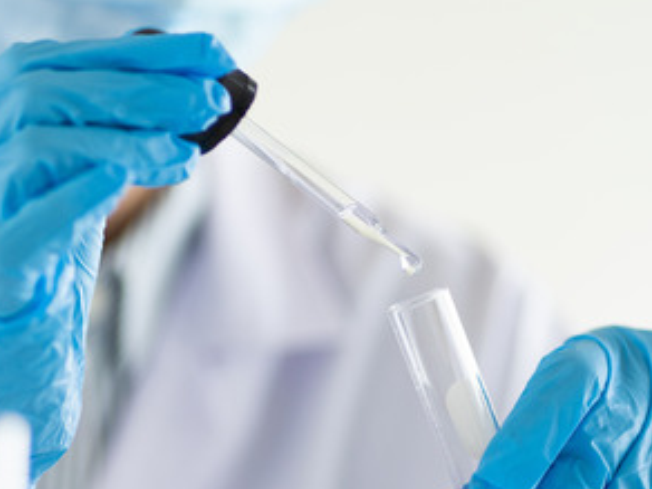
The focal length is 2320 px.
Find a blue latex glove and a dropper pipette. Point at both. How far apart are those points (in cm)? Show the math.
Blue latex glove: pixel (30, 217), depth ≈ 62.4 cm
Dropper pipette: pixel (291, 164), depth ≈ 63.5 cm
Difference across the image ≈ 7.3 cm
Depth difference = 63.5 − 62.4 = 1.1 cm
Straight-line distance = √(difference across the image² + depth difference²) = √(7.3² + 1.1²) = 7.4 cm
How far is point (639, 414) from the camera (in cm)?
66.2
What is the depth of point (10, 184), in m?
0.627
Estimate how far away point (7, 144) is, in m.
0.630
